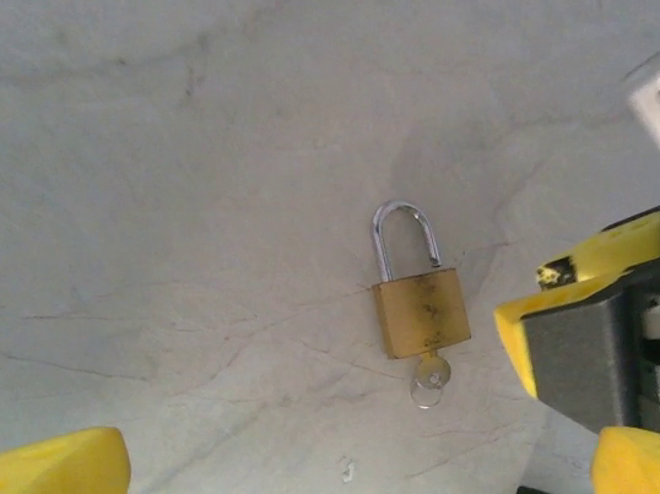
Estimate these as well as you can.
**Question:** In OpenGL-style texture coordinates with v = 0 at the bottom of the image, which has the greater v, the silver shackle or the brass padlock?
**Answer:** the silver shackle

**Question:** If y grows downward from the top of the photo, does the silver shackle have a smaller y than the brass padlock?
**Answer:** yes

